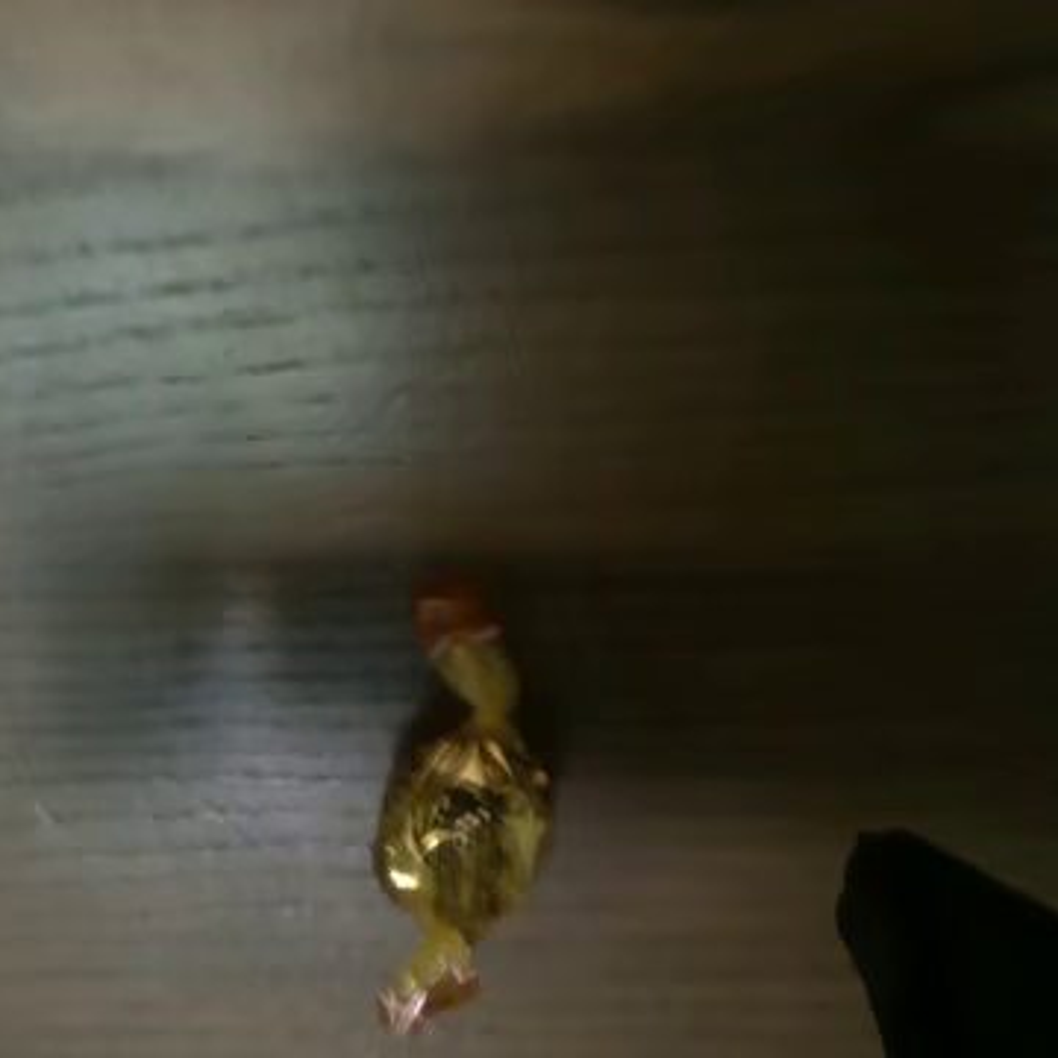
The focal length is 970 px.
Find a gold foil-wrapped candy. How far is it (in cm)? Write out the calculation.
Location: (459, 847)
Edges: (382, 803), (547, 833)
Span in pixels = √((547 − 382)² + (833 − 803)²) = 168 px
Real span ≈ 2.0 cm
Depth = focal length × real span / span in pixels = 970 × 2.0 / 168 = 11.5 cm
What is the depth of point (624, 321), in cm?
10.7
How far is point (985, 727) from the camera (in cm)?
12.1
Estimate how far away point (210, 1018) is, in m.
0.138
